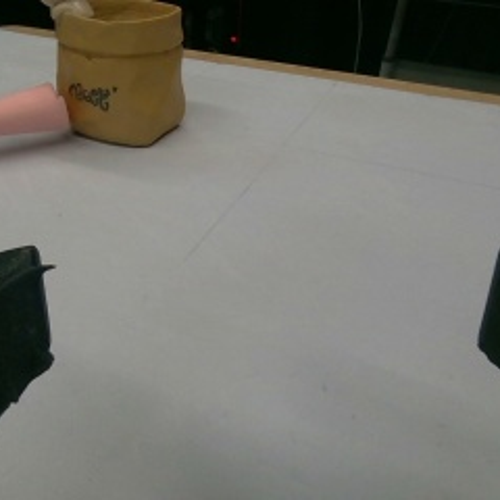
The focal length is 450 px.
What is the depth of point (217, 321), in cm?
17.6
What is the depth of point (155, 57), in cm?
26.8
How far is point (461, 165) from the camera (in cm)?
28.4
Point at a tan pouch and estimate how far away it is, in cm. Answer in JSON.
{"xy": [121, 88], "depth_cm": 27.0}
